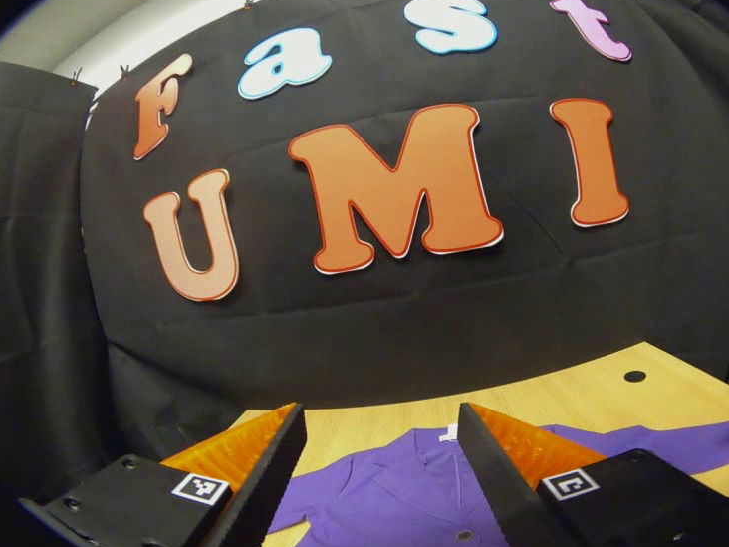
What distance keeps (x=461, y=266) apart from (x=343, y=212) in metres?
0.267

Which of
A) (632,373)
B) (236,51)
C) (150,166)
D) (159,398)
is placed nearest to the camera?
(632,373)

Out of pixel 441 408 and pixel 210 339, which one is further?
pixel 210 339

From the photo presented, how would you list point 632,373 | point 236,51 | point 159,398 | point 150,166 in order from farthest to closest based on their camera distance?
point 159,398
point 150,166
point 236,51
point 632,373

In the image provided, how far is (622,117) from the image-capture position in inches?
18.57

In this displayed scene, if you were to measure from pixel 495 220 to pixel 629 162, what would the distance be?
0.398m

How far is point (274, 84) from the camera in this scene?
609 millimetres

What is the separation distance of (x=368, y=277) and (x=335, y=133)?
34.6 centimetres

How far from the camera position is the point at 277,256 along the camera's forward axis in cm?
68.7

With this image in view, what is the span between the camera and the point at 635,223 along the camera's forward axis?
52.3 centimetres

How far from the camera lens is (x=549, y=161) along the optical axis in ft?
1.742

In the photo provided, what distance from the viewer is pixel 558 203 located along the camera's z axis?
1.804 ft

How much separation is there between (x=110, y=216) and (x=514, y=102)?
47.79 inches

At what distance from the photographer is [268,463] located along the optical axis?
92 mm

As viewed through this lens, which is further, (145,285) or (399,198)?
(145,285)

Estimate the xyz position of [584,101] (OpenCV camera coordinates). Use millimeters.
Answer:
(482, -436, 480)

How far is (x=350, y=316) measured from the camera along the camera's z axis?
0.691m

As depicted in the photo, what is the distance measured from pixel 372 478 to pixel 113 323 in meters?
1.027

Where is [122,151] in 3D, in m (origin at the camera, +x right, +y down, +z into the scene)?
(-0.803, -0.448, 0.752)

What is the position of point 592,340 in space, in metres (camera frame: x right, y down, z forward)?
(0.556, 0.189, 0.623)

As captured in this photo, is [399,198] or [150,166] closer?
[399,198]

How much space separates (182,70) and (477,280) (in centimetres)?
106.6

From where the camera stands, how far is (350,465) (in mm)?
495
